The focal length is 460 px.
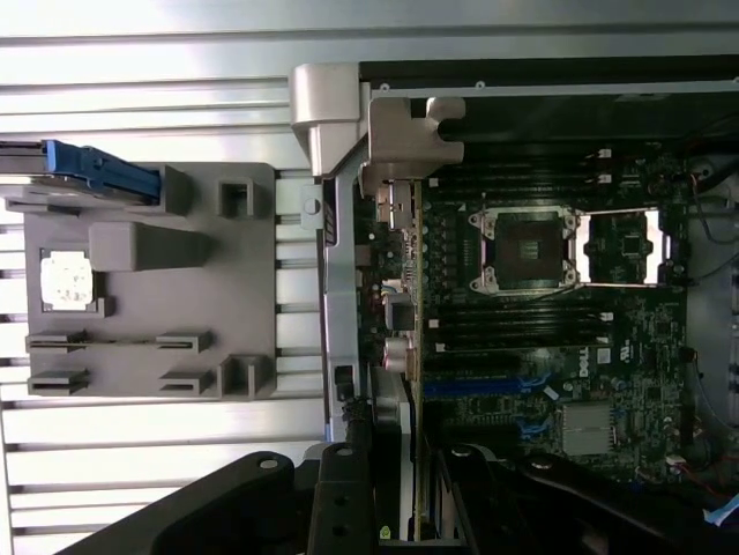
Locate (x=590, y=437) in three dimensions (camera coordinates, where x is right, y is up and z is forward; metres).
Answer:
(0.197, -0.137, 0.400)

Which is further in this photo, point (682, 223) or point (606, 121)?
point (682, 223)

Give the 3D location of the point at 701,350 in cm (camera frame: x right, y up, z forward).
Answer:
(30.7, -6.2, 41.4)

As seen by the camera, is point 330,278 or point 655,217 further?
point 655,217

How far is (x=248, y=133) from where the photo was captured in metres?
0.399

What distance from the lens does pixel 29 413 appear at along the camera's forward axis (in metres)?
0.414

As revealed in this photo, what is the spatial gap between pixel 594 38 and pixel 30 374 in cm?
58.3

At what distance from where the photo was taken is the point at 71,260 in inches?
15.04

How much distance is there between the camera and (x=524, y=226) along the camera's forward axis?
15.23 inches

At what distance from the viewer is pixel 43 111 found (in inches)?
15.62

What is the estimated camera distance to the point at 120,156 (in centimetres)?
39.9

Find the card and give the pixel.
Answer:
(394, 452)

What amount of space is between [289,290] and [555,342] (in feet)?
0.781

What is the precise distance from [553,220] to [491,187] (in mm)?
60

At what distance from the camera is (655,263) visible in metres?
0.344

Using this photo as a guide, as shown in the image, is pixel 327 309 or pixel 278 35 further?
pixel 278 35

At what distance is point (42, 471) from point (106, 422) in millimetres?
78

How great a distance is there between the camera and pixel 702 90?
0.785ft
